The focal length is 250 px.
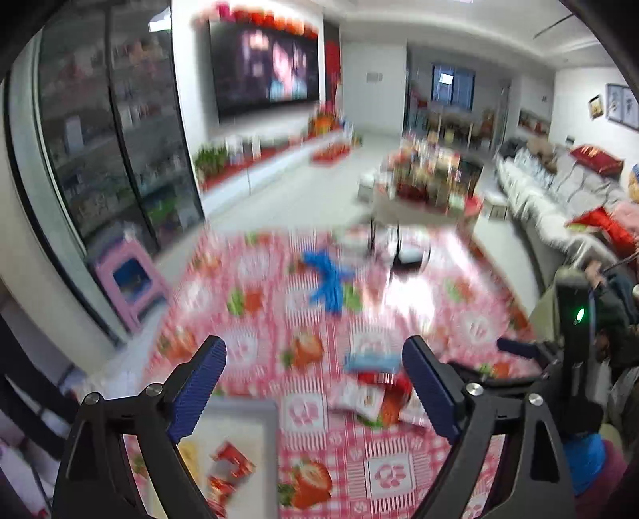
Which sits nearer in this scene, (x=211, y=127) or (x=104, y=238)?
(x=104, y=238)

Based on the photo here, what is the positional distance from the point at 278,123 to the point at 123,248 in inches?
87.52

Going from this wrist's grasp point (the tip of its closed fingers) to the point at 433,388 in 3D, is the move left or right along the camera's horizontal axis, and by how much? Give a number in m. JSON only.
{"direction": "right", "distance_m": 0.045}

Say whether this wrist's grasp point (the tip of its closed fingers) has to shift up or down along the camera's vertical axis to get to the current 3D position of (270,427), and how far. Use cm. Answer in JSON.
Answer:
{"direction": "down", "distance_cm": 20.4}

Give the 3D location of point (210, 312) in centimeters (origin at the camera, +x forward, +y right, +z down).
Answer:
(49.3, -22.3, 8.7)

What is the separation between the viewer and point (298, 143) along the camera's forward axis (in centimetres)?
250.9

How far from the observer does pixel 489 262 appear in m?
0.522

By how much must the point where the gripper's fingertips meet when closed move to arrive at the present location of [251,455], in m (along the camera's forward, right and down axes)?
(0.152, -0.092, 0.239)

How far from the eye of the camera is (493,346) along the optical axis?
0.396m

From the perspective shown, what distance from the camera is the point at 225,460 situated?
27.4 centimetres

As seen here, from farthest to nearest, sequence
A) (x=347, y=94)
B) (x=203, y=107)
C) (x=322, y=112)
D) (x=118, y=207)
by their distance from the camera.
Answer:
1. (x=347, y=94)
2. (x=322, y=112)
3. (x=203, y=107)
4. (x=118, y=207)

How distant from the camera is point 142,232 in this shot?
128.5 cm

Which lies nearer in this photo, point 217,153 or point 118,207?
point 118,207

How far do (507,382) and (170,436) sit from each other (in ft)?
0.623

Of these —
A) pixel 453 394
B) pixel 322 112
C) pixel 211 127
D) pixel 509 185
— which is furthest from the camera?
pixel 322 112

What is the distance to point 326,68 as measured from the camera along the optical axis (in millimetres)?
2734

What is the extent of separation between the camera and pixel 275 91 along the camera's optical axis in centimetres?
204.4

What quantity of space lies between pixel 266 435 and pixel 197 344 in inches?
8.92

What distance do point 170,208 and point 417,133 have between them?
523.2 centimetres

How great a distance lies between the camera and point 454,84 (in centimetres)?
388.6

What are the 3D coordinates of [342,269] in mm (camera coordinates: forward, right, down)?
(582, 68, -7)

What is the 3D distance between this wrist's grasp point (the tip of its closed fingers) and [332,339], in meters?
0.327

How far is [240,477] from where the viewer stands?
24.4 centimetres

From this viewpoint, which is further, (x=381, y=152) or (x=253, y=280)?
(x=381, y=152)

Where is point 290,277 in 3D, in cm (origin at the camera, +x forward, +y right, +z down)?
(56.9, -5.3, 1.1)

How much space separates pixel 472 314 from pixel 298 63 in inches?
121.45

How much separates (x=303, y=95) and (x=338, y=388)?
3.169 m
